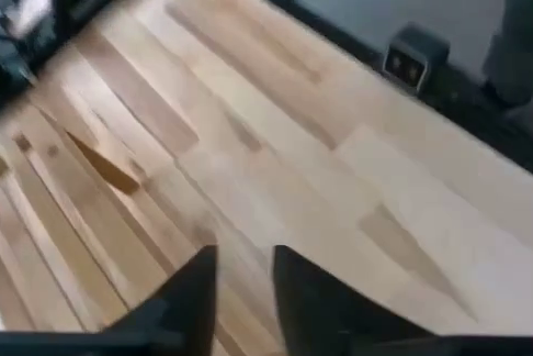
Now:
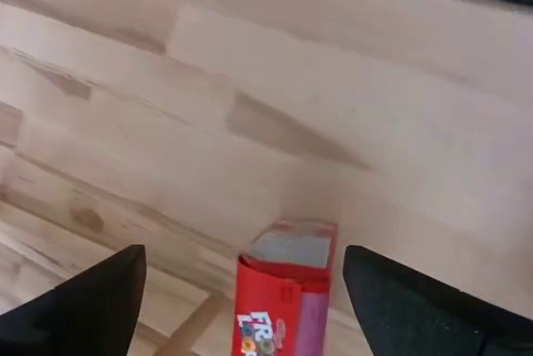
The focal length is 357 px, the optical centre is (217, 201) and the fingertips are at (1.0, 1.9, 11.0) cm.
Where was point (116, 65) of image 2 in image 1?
[290, 140]
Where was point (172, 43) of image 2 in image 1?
[344, 146]
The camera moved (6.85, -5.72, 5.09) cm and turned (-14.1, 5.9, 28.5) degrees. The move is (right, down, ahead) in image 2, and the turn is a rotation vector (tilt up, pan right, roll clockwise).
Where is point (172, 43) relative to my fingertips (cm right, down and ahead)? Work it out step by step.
Match in image 1: (344, 146)
Lens distortion: small
With the camera's turn undone = (344, 146) rotated by (14.1, -5.9, -28.5) degrees = (249, 7)
Shift in x = 249 - 172 = 77 px
Pixels from centre = 249 - 217 = 32 px
Depth = (focal length * move right - pixels from centre * move ahead) / shift = (357 * 6.85 - 32 * 5.09) / 77 = (2445.45 - 162.88) / 77 = 2282.57 / 77 = 29.6 cm
Right of the camera = (x - centre x) * depth / focal length = (172 - 217) * 29.6 / 357 = -3.7 cm
Down from the camera = (y - centre y) * depth / focal length = (43 - 201) * 29.6 / 357 = -13.1 cm
Offset = (right, down, depth) - fingertips = (-3.7, -13.1, 29.6) - (1.0, 1.9, 11.0) = (-4.7, -15.0, 18.6) cm
If I closed now, would that point be between the fingertips? no
